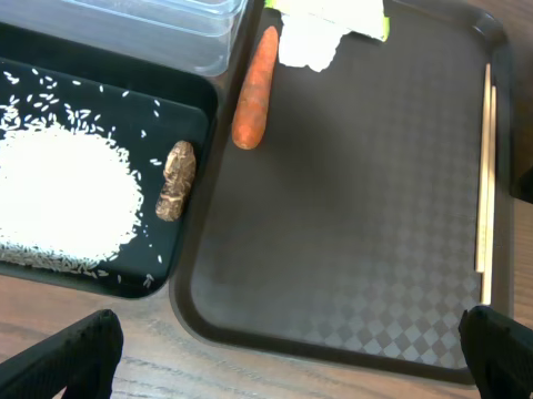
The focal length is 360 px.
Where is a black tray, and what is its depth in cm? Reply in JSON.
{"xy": [325, 275], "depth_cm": 31.6}
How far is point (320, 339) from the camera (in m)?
0.30
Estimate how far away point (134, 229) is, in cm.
29.7
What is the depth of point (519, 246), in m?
0.36
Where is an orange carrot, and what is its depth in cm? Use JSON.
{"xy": [251, 111], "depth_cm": 33.5}
